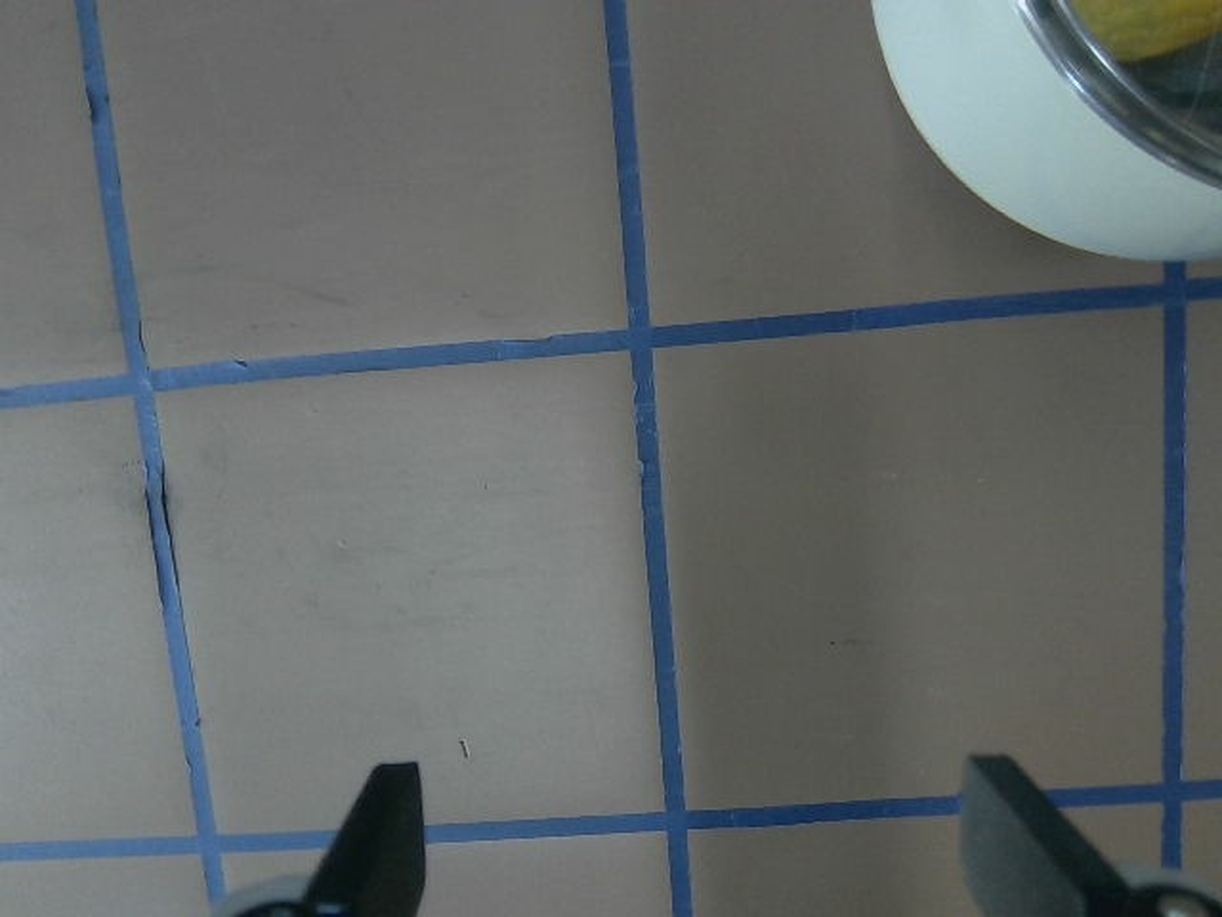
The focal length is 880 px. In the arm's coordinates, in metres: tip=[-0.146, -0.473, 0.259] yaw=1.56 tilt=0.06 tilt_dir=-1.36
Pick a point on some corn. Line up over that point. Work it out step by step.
Corn: at (1135, 29)
Spot straight below the gripper: (674, 517)
Error right in the image ≈ 0.166 m
Error up in the image ≈ 0.192 m
Image right, in the arm's axes = (cos(yaw), sin(yaw)) = (cos(1.56), sin(1.56)) = (0.011, 1.000)
Image up, in the arm's axes = (-sin(yaw), cos(yaw)) = (-1.000, 0.011)
Move = error right × image right + error up × image up = 0.166 × (0.011, 1.000) + 0.192 × (-1.000, 0.011) = (-0.190, 0.168) m
Goal = tip + move = (-0.146, -0.473) + (-0.190, 0.168) = (-0.336, -0.305) m
Distance to move = √((-0.190)² + 0.168²) = 0.254 m
Lined up already (within 0.02 m)? 0.254 ≥ 0.02, so no
